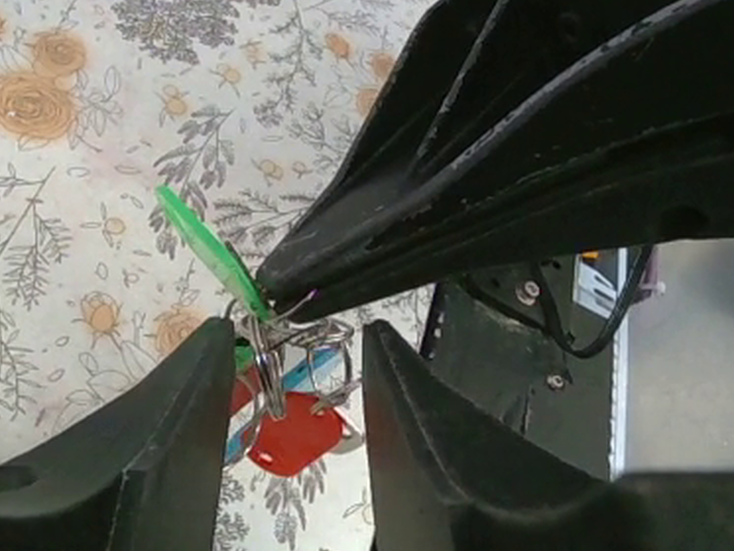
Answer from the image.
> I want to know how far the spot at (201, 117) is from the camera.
It's 41.2 centimeters away.
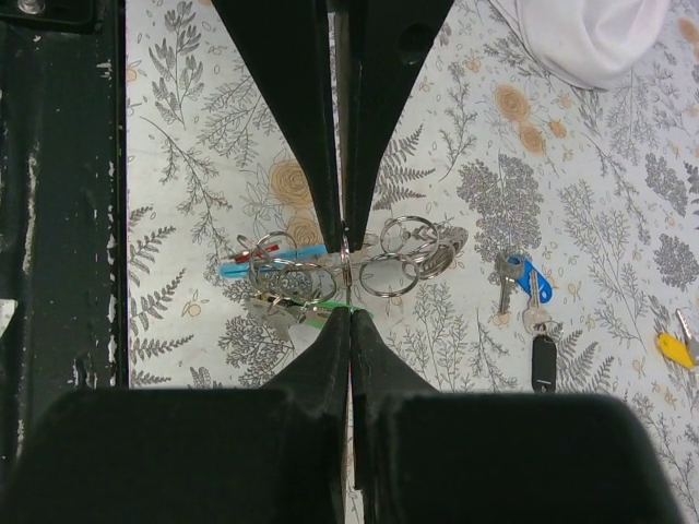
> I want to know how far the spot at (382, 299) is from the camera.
It's 30.9 centimeters away.
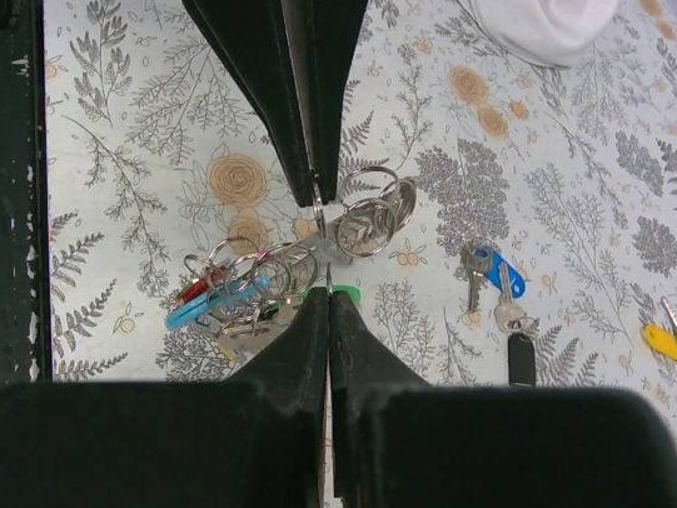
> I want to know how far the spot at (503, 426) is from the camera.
It's 3.3 centimeters away.
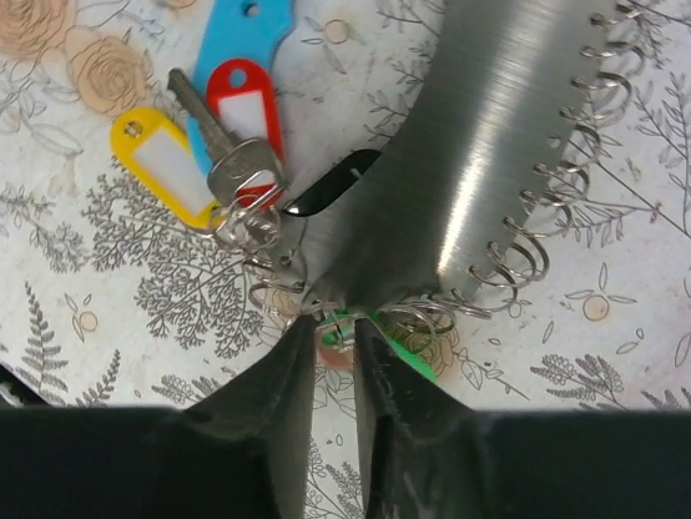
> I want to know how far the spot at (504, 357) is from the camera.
It's 17.6 centimeters away.
